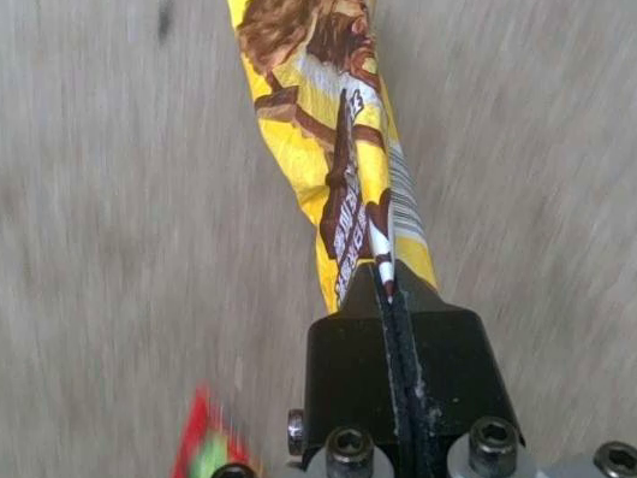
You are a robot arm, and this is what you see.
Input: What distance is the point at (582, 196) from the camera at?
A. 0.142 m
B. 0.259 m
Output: B
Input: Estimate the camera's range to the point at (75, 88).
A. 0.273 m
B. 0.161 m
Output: A
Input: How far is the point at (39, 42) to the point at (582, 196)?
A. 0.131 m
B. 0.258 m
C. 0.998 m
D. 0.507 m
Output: B
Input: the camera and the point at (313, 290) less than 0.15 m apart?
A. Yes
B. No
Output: B
